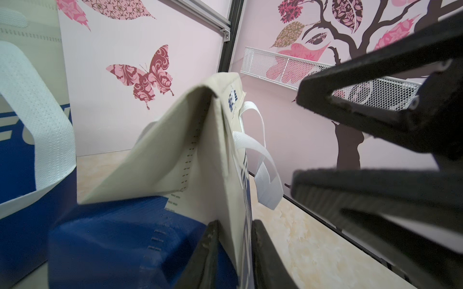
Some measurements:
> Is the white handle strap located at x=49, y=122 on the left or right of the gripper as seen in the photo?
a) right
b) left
b) left
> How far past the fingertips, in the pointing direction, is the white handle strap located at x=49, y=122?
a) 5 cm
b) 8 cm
a) 5 cm
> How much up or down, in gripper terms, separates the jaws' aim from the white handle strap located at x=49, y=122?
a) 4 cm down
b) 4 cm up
b) 4 cm up
